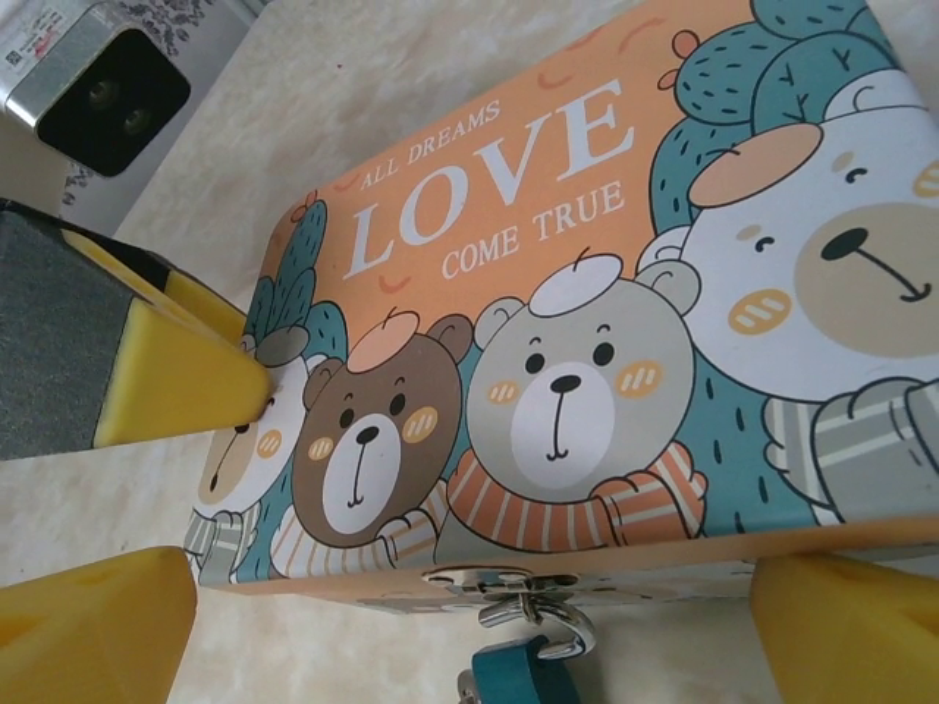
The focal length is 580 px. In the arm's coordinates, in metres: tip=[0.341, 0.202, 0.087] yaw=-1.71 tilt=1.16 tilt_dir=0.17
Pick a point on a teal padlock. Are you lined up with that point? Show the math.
Teal padlock: pixel (509, 673)
Where the gripper would land if lowered vertically: (502, 586)
Gap right in the picture ≈ -0.028 m
Gap up in the picture ≈ -0.008 m
Picture right, in the arm's axes = (cos(yaw), sin(yaw)) = (cos(-1.71), sin(-1.71)) = (-0.139, -0.990)
Picture up, in the arm's axes = (-sin(yaw), cos(yaw)) = (0.990, -0.139)
Move = gap right × picture right + gap up × picture up = -0.028 × (-0.139, -0.990) + (-0.008) × (0.990, -0.139) = (-0.004, 0.029) m
Target = tip + move = (0.341, 0.202) + (-0.004, 0.029) = (0.337, 0.231) m
Length of the move = √((-0.004)² + 0.029²) = 0.029 m
Lined up (within 0.02 m)? 0.029 ≥ 0.02, so no
